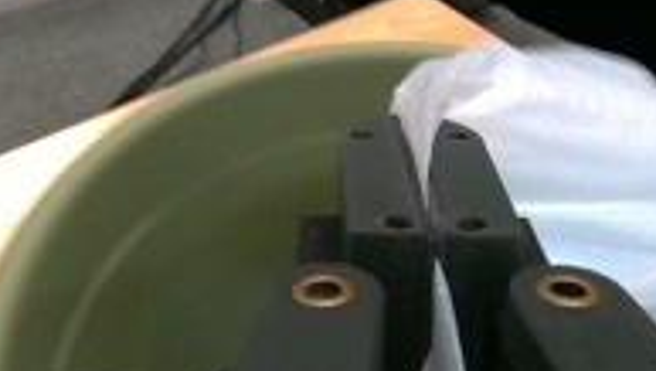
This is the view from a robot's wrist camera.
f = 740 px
(1) Tell me how far into the scene the tape at pixel [396, 196] sits, measured from the camera. Report lengths in centimeters. Reply in plain English.
Solution: No tape in view, so I can't say.
(2) What's the range from the camera to the bin at pixel [151, 270]? Report lengths in centimeters. Reply in plain English.
Solution: The camera is 21.6 cm from the bin at pixel [151, 270].
(3) Give the depth of the point at [229, 280] relative to the camera. Report lengths in centimeters. Reply in plain English.
Solution: It's about 25.1 cm away.
